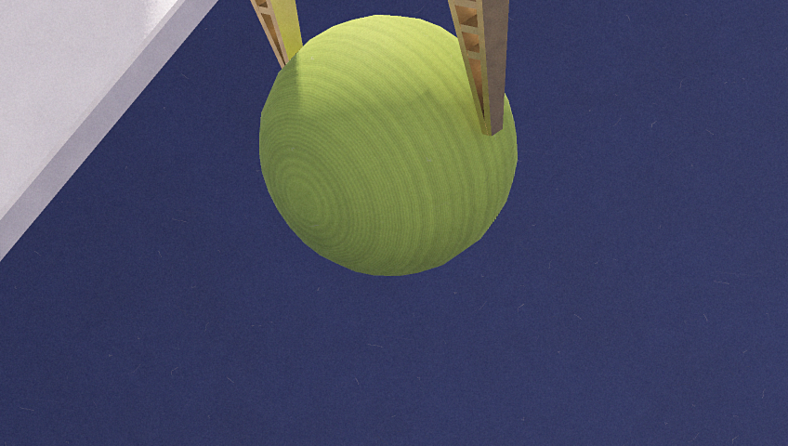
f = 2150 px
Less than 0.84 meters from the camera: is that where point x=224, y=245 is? no
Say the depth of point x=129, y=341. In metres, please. 1.61 meters
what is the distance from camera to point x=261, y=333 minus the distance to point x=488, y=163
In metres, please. 0.95 meters
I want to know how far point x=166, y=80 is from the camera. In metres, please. 1.70 meters
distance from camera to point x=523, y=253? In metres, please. 1.62 meters
